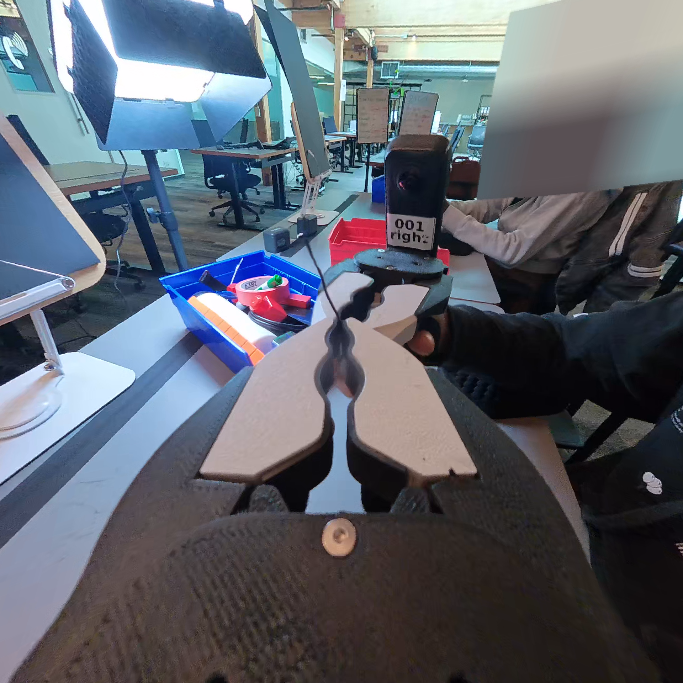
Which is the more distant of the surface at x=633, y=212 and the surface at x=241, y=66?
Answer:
The surface at x=633, y=212.
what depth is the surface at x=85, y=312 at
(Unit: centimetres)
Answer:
Around 183.3 centimetres.
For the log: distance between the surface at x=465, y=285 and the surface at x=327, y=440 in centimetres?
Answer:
Around 76.4 centimetres.
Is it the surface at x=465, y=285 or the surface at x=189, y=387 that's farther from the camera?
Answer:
The surface at x=465, y=285.
